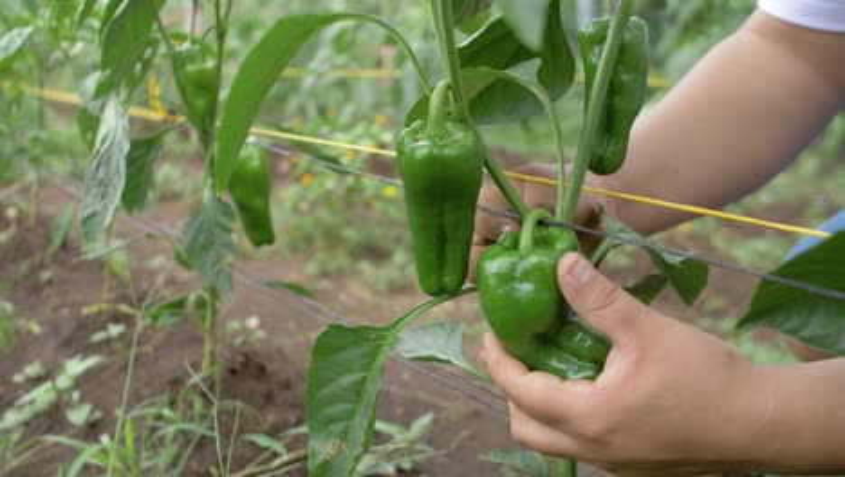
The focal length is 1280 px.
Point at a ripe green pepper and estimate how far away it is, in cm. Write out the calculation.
Pixel: (441, 194)
Endpoints: (437, 85), (443, 293)
Size in pixels = sqrt((443 - 437)^2 + (293 - 85)^2) = 208 px
True size: about 11.2 cm
Distance from the camera = focal length * true size / size in pixels = 1280 * 11.2 / 208 = 68.9 cm
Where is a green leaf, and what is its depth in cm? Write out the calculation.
Pixel: (268, 76)
Endpoints: (215, 188), (338, 13)
Size in pixels = sqrt((338 - 215)^2 + (188 - 13)^2) = 214 px
True size: about 11.0 cm
Distance from the camera = focal length * true size / size in pixels = 1280 * 11.0 / 214 = 65.8 cm
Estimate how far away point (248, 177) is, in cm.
95.2
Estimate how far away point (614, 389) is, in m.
0.641
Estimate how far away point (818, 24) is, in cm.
88.5
